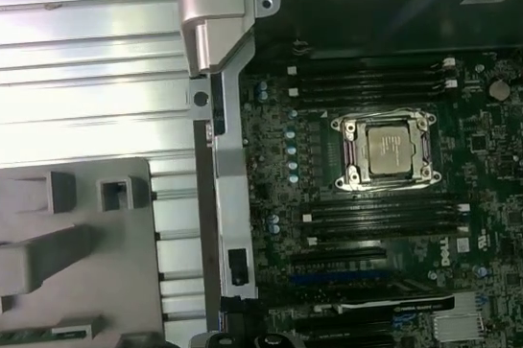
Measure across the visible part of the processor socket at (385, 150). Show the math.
Actual span ≈ 8.3 cm
Edges: (343, 153), (430, 147)
Span in the image = √((430 - 343)² + (153 - 147)²) = 87 px
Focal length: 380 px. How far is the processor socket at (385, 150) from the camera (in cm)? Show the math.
Depth = focal length × actual span / span in the image = 380 × 8.3 / 87 = 36.3 cm
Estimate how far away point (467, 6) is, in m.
0.262
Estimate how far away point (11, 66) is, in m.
0.376
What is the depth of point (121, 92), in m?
0.376
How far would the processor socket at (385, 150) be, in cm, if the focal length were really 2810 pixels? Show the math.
Depth = focal length × actual span / span in the image = 2810 × 8.3 / 87 = 268.1 cm
